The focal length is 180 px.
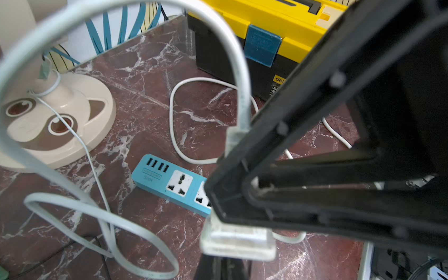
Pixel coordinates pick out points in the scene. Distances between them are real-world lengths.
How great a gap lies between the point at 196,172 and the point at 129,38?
0.49 meters

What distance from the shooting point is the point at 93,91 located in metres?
0.37

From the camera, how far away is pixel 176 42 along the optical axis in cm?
53.7

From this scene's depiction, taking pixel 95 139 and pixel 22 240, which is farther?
pixel 95 139

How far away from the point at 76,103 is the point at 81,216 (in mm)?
208

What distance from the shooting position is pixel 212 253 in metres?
0.07

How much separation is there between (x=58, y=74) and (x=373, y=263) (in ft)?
2.03

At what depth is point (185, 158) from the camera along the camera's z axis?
34.0 centimetres

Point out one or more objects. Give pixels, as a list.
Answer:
- fan cord (243, 93)

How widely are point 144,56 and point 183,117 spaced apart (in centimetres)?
23.2

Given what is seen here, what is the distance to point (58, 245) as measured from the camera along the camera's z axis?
0.832 feet

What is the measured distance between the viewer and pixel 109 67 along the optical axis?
1.468 feet

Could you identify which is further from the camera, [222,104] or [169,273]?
[222,104]

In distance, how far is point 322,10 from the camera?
34.2 centimetres

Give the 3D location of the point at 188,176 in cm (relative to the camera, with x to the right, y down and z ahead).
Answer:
(-6.0, 5.8, 29.8)

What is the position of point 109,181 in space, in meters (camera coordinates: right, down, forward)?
(-0.202, 0.068, 0.307)

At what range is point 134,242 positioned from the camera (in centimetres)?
26.8

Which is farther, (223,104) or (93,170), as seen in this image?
(223,104)
